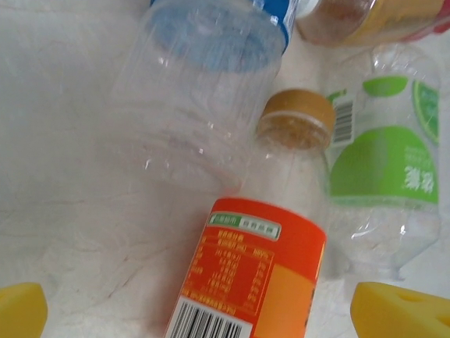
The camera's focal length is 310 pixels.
Query: The gripper must shift which way to line up with the green-labelled bottle at (384,167), left or right? Reply in plain English.
Result: Confirmed: right.
Query: Work out how far the gripper fingertips are from the orange-labelled bottle at (251,284). Reply in plain English.
Result: roughly 33 mm
Query: Which way should you move, and how far in each direction, so you point directly at the blue-labelled bottle at (208,72)? Reply in plain English.
Result: I'd say 4 mm to the right and 59 mm up.
